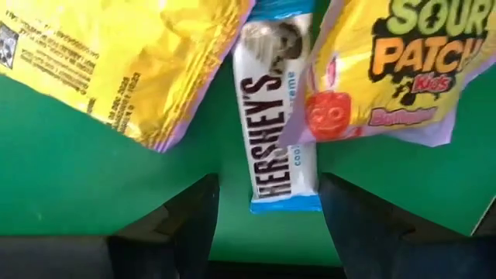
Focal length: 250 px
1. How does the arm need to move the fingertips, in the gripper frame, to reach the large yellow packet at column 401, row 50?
Relative to the jaws and in their own frame, the large yellow packet at column 401, row 50 is 3.5 cm right, 5.5 cm up and 1.8 cm back.
